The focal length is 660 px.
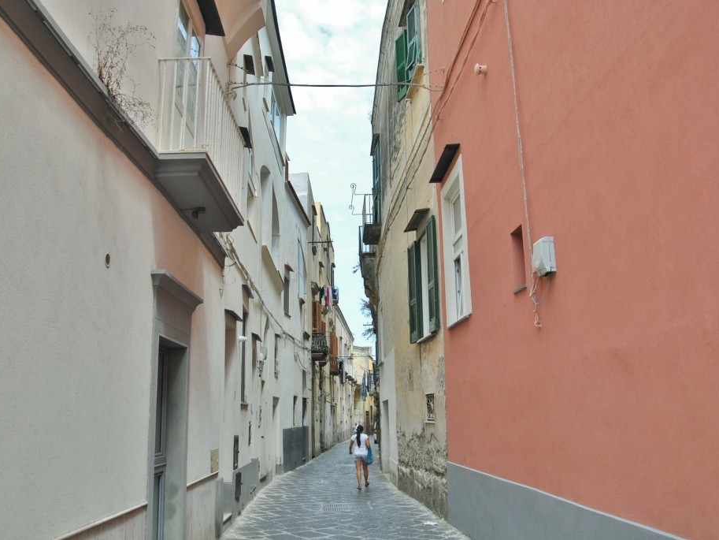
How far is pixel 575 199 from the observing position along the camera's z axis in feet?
15.8

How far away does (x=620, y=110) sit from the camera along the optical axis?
4.11 metres

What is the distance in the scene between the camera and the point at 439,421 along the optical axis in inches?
388

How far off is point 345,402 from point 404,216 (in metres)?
36.7

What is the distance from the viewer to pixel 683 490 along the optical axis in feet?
11.3

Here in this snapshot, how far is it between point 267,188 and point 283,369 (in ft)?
17.7

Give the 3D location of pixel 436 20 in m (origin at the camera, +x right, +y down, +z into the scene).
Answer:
(1.15, -3.71, 9.81)

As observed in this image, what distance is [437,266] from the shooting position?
9.73 metres

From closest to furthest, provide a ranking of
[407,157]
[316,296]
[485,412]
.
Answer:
[485,412] → [407,157] → [316,296]

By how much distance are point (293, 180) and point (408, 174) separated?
1479 centimetres

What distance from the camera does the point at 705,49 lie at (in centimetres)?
321

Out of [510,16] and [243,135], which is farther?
[243,135]

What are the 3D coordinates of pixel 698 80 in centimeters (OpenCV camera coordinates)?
(168, -94, 328)

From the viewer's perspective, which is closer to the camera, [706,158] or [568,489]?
[706,158]

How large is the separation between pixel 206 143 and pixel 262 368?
8.30 metres

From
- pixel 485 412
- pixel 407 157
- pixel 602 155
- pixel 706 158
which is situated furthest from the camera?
pixel 407 157

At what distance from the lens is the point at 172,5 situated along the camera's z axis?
646cm

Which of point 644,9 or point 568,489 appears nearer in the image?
point 644,9

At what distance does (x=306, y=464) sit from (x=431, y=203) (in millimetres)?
14205

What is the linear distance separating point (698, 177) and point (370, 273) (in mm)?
19460

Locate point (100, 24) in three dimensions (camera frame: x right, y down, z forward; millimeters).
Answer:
(-1788, -1695, 4535)

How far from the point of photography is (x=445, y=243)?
9247mm

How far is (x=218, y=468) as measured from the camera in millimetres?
8680
